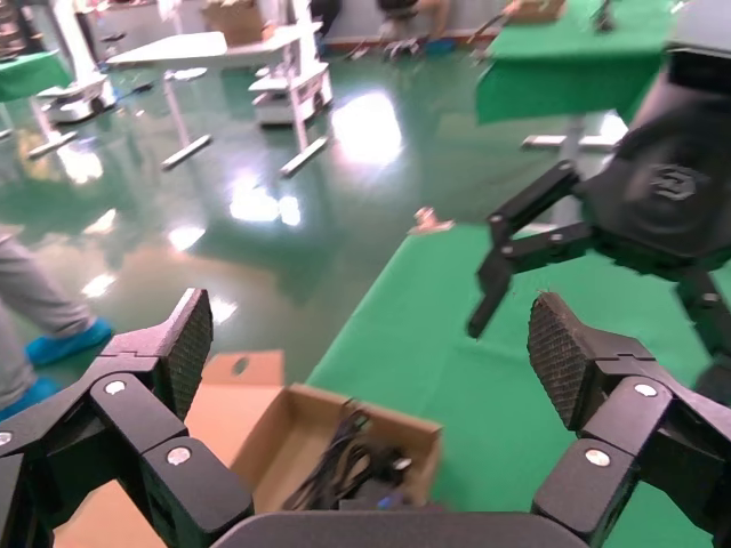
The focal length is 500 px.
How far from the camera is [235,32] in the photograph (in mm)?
2410

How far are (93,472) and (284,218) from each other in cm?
230.5

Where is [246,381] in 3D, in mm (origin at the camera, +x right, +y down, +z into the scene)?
(-144, 130, 590)

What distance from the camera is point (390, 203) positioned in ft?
7.754

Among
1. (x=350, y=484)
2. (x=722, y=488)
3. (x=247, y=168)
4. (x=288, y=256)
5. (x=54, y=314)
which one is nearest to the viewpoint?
(x=722, y=488)

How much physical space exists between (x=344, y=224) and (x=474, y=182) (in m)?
0.693

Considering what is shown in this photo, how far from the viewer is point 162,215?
2.523 metres

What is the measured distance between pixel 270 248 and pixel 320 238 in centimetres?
22.5

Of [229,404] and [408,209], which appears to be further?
[408,209]

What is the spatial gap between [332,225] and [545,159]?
1.151 meters

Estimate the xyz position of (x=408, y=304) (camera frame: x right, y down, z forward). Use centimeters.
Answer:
(6.0, 4.3, 71.3)

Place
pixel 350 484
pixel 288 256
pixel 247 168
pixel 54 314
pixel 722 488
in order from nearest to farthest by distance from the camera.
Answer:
1. pixel 722 488
2. pixel 350 484
3. pixel 54 314
4. pixel 288 256
5. pixel 247 168

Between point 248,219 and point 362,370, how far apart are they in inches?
74.21

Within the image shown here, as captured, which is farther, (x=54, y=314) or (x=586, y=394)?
(x=54, y=314)

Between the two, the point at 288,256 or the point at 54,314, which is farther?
the point at 288,256

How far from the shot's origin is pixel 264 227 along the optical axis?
230.0 cm

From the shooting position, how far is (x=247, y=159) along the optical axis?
2.965 meters

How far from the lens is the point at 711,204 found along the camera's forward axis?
0.219 meters

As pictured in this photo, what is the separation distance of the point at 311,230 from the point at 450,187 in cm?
71.1

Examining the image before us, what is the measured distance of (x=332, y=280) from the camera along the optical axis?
1.934m

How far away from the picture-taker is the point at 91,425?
97 millimetres

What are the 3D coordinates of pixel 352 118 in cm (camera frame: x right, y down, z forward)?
(-9.2, -103.1, 329.5)

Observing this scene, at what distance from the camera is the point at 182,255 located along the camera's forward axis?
2195mm
